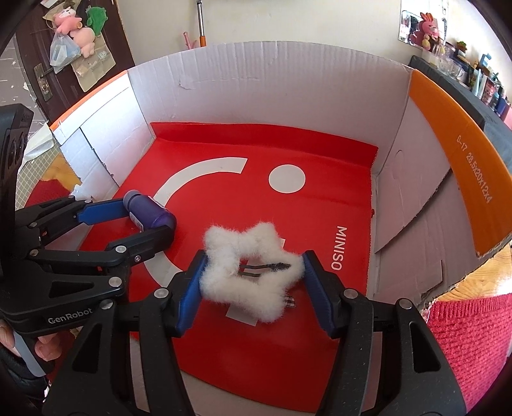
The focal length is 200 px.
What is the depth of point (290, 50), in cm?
11.4
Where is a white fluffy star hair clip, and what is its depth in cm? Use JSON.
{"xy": [260, 296], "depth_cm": 9.8}
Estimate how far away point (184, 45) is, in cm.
90.3
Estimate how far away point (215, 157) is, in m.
0.198
